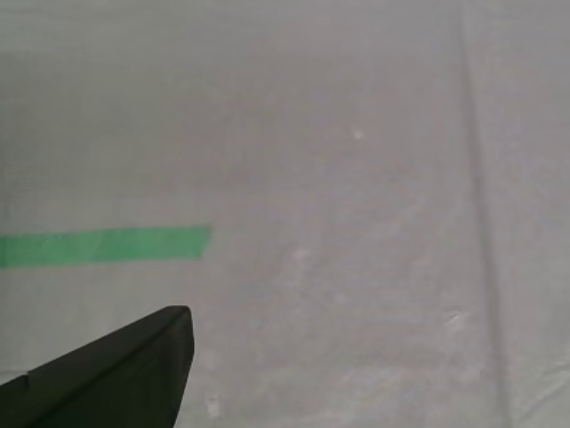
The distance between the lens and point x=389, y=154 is 33.1 centimetres.
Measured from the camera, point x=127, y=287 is 32.5 centimetres away.
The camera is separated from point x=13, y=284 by 33.0 centimetres.
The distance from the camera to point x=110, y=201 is 33.8 centimetres.
